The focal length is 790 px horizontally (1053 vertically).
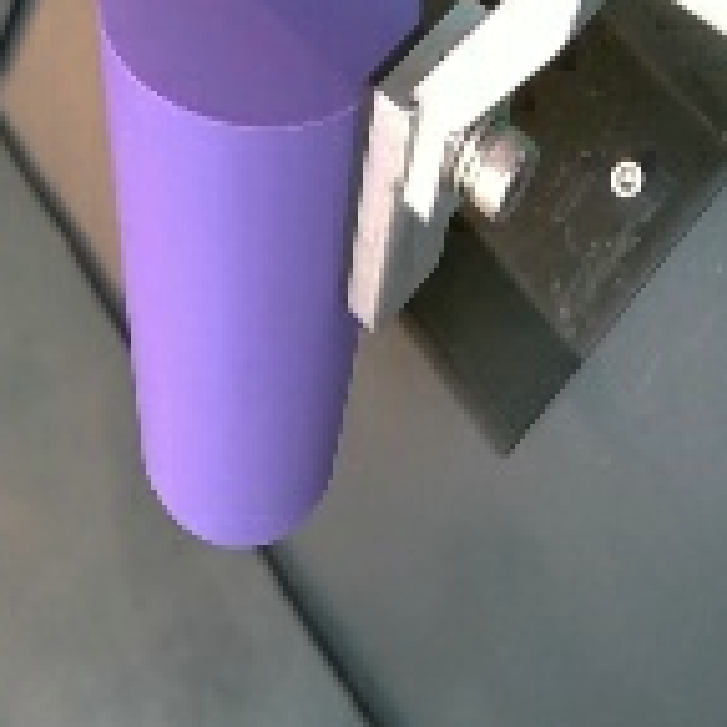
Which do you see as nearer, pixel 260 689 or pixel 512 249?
pixel 512 249

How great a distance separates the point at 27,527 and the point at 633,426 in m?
0.257

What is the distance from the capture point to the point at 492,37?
3.87 inches

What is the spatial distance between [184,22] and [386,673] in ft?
0.925

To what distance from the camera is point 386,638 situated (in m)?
0.351

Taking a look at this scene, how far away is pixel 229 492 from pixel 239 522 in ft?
0.036

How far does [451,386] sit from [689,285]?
8.2 centimetres

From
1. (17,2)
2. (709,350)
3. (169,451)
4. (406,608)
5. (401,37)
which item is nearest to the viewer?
(401,37)

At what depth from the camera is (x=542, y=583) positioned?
318mm

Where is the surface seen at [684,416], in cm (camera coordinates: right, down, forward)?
(10.8, 1.3, 28.9)

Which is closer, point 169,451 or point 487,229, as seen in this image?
point 169,451

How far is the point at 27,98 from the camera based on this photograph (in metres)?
0.395

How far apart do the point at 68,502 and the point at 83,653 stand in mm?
52

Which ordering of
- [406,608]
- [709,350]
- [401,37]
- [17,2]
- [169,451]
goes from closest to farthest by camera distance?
[401,37], [169,451], [709,350], [406,608], [17,2]

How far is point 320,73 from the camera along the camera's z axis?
0.357ft

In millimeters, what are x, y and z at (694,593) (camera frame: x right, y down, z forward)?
(113, 59, 297)

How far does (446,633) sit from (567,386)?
9.4cm

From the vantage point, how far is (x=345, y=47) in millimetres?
112

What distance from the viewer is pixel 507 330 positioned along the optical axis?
292 millimetres

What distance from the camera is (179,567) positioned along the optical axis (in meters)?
0.353

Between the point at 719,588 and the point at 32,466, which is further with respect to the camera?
the point at 32,466

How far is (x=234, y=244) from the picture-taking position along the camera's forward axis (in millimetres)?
118

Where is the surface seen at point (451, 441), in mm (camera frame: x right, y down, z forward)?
(34, 23, 325)
